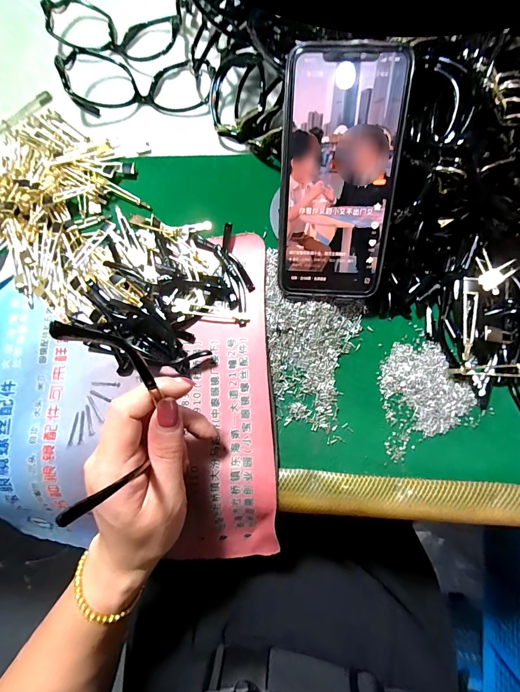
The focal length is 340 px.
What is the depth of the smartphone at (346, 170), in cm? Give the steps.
Edge pixels: (351, 42), (335, 297)
True size parallel to the image plane ≈ 18.0 cm
Apparent size = √((351 - 335)² + (297 - 42)²) = 256 px
Distance = focal length × true size / apparent size = 340 × 18.0 / 256 = 23.9 cm
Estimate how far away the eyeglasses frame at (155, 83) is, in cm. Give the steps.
Edge pixels: (60, 78), (208, 94)
True size parallel to the image plane ≈ 14.6 cm
Apparent size = √((208 - 60)² + (94 - 78)²) = 149 px
Distance = focal length × true size / apparent size = 340 × 14.6 / 149 = 33.3 cm
